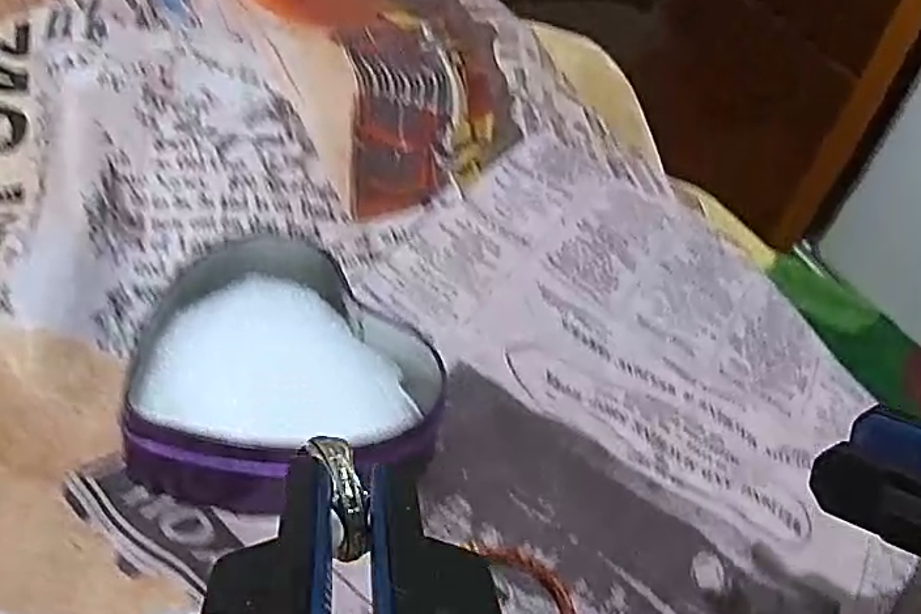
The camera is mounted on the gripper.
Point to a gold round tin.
not found

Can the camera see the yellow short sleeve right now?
nope

